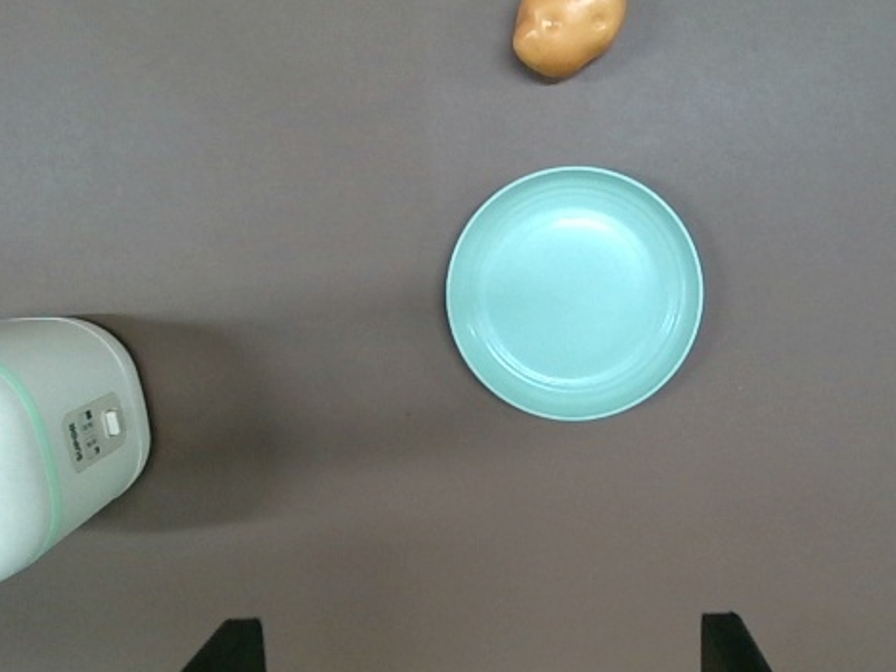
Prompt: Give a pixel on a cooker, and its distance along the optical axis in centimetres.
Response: (x=12, y=448), 46 cm

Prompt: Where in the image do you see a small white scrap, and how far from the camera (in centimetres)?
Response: I don't see the small white scrap anywhere in the frame.

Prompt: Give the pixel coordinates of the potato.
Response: (x=571, y=14)

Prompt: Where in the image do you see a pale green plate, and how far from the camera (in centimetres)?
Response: (x=571, y=290), 59 cm

